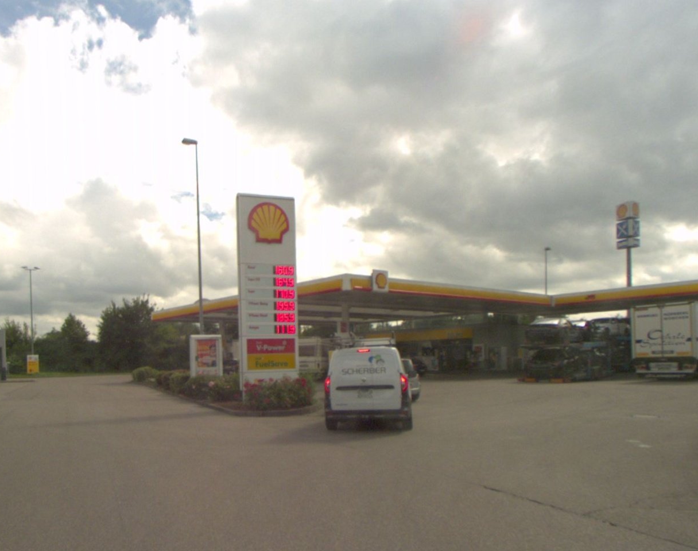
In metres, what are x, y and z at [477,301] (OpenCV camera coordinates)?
(8.08, 1.98, 38.67)

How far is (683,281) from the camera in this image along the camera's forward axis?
38599mm

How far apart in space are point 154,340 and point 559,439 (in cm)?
5972

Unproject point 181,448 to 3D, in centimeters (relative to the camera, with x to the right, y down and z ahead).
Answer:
(-319, 324, 917)

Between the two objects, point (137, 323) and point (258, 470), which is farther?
point (137, 323)

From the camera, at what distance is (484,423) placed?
13.5 metres

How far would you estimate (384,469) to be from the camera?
25.9 ft

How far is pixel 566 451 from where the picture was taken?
9490 mm

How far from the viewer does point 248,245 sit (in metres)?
17.5

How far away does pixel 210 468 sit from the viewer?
7.43 m

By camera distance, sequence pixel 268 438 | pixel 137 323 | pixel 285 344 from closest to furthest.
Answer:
1. pixel 268 438
2. pixel 285 344
3. pixel 137 323

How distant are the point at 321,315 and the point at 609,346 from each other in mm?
20318

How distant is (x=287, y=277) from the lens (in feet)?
58.9

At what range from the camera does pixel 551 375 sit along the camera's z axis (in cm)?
3216

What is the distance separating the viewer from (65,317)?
188ft

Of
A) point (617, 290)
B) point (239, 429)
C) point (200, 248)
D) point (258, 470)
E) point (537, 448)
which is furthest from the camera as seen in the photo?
point (617, 290)

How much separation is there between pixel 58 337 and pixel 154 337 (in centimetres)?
1171

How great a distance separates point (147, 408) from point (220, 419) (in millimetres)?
4491

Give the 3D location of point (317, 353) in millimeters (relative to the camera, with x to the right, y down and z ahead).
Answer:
(-2162, 4702, 31923)

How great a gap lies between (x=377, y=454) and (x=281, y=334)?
9.23m

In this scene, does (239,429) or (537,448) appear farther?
(239,429)

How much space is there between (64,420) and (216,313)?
93.5ft
